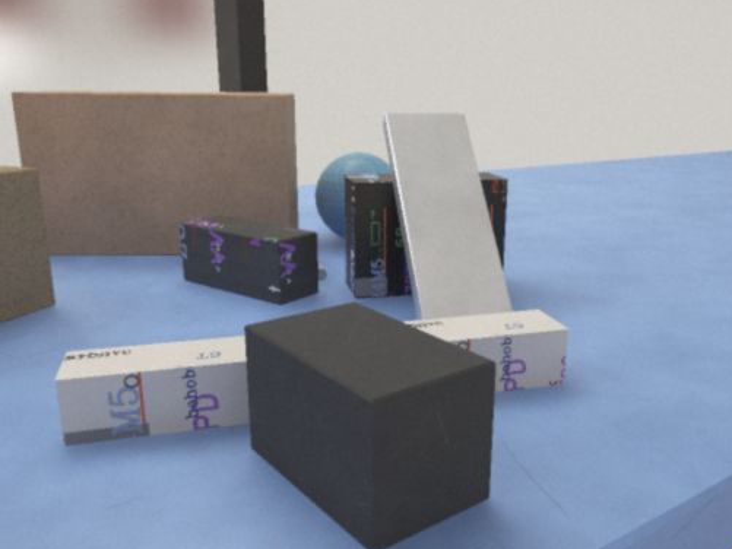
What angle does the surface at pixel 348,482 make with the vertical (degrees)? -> 0°
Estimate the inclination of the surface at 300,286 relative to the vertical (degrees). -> 0°
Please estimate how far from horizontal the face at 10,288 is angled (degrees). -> 90°
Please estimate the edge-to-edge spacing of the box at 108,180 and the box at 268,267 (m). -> 0.04 m
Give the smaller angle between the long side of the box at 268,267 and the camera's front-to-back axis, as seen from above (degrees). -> 51°
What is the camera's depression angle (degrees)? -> 15°
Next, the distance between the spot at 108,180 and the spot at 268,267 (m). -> 0.17 m
